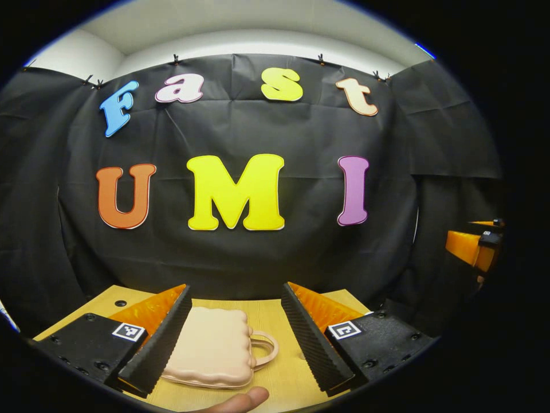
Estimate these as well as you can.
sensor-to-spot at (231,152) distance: 608 millimeters
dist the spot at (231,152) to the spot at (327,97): 556 millimeters
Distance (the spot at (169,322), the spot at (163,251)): 622 millimeters
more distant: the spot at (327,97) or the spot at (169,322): the spot at (327,97)
